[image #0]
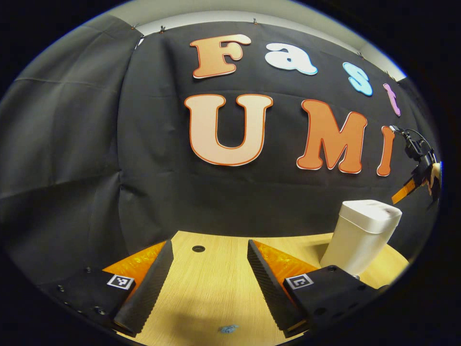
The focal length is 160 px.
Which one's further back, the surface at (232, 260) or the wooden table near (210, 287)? surface at (232, 260)
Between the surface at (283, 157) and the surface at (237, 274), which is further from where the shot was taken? surface at (283, 157)
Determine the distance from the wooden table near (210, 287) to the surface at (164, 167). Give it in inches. 20.7
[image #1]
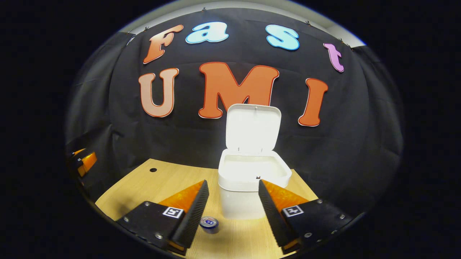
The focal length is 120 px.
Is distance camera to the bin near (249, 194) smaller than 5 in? No
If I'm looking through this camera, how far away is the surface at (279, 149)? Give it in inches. 24.3
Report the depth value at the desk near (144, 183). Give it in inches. 17.8
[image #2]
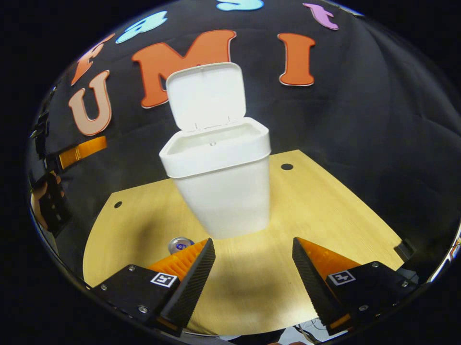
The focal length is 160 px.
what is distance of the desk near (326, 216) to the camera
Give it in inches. 14.0
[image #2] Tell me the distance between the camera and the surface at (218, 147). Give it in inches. 9.1
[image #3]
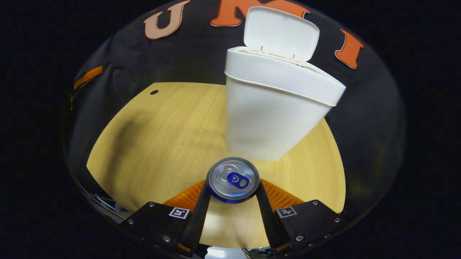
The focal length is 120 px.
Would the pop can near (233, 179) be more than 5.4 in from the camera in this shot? No
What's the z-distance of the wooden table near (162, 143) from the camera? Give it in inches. 10.6
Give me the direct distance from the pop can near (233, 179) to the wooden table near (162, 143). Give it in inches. 9.8
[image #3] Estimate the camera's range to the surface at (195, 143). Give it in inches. 11.1
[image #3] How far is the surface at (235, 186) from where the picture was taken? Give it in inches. 4.1
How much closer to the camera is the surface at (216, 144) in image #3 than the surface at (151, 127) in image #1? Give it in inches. 12.2
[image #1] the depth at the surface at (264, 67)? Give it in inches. 17.1
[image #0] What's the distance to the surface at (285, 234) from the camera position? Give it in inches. 25.0
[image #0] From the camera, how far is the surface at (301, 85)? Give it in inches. 19.2
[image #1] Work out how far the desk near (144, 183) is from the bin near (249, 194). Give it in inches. 23.4
